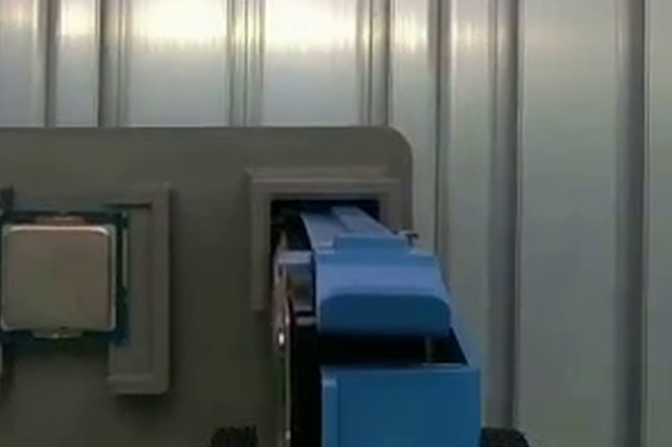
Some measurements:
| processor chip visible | yes |
